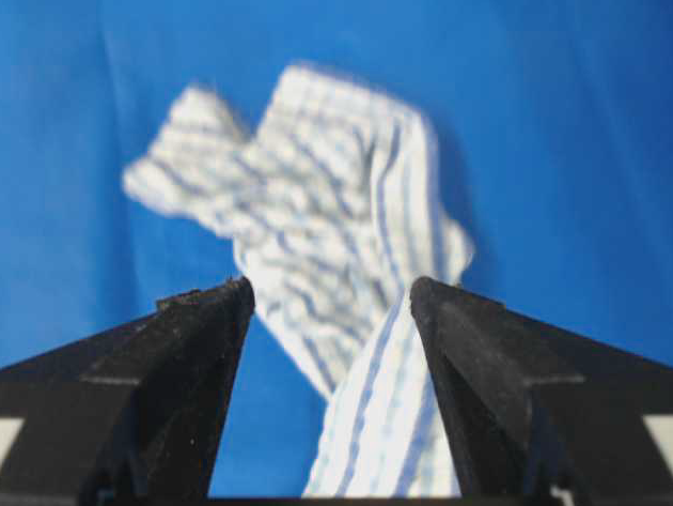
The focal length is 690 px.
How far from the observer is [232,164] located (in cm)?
37.3

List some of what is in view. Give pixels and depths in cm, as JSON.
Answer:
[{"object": "towel", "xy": [324, 243], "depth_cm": 35.8}]

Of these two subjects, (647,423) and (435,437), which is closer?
(647,423)

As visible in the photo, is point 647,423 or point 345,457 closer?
point 647,423

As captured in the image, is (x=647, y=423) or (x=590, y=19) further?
(x=590, y=19)

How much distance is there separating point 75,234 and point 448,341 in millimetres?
288

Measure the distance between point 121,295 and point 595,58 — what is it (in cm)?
28.4

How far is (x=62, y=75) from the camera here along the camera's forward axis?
1.311ft

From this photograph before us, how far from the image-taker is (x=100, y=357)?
0.091 m

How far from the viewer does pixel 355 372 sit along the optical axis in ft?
1.090

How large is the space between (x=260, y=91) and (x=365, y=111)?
61 mm

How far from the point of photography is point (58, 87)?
0.397m

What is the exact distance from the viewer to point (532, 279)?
0.343m

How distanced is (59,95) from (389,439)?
10.38 inches

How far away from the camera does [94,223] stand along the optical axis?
36.8 centimetres

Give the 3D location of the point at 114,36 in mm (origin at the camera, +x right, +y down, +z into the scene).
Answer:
(-130, -126, 407)

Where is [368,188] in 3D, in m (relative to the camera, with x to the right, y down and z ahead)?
(0.016, -0.033, 0.363)

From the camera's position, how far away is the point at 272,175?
0.370 m
